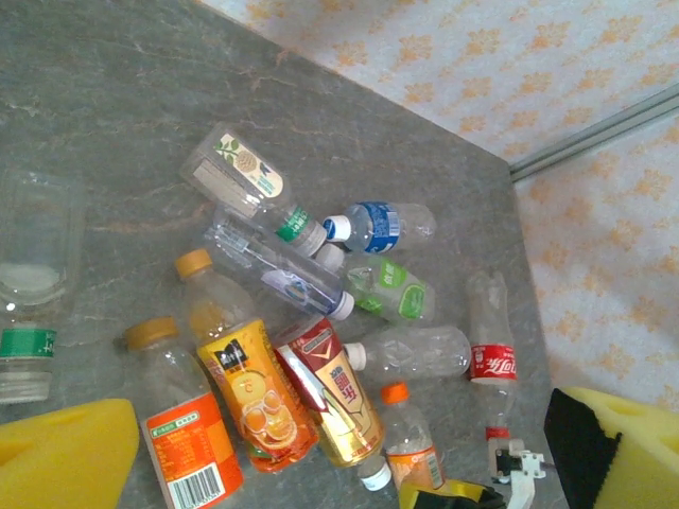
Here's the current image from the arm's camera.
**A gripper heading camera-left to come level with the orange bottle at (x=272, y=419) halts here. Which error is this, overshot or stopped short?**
stopped short

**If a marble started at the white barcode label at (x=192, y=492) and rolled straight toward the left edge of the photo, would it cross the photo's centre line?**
no

